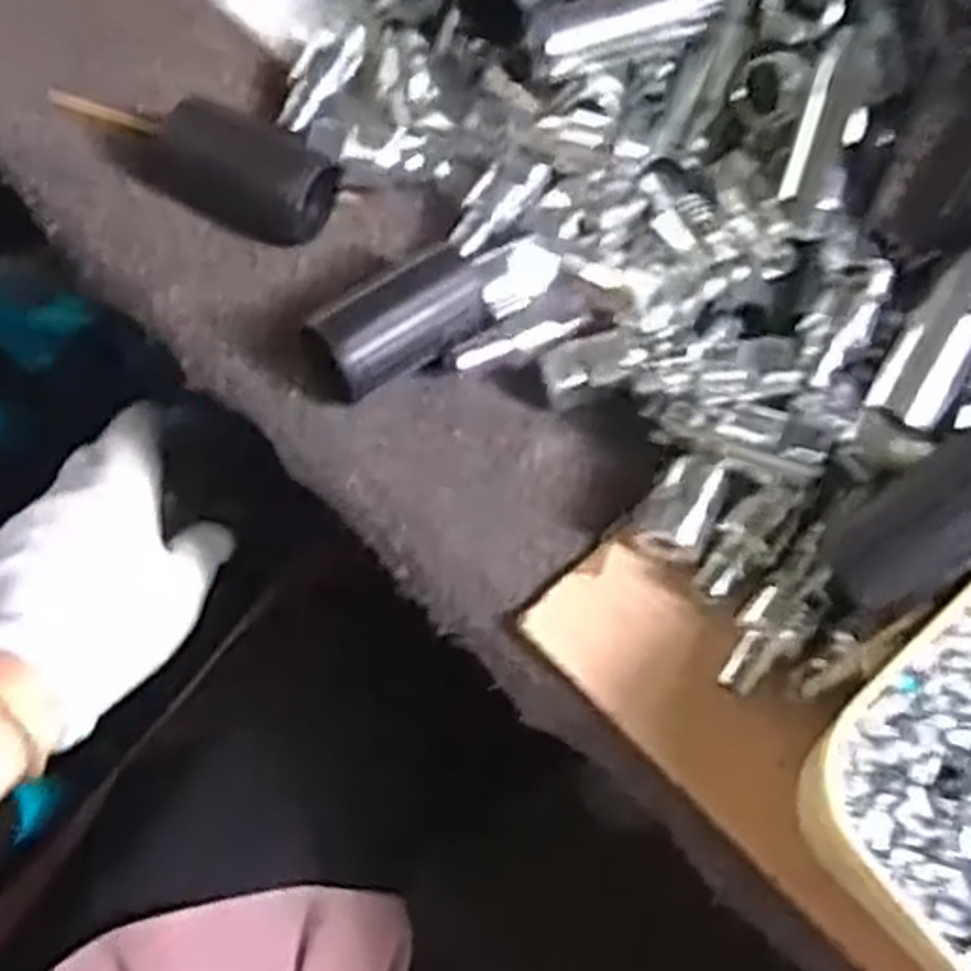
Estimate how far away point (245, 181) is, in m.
0.425
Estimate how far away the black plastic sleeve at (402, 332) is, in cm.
41.8
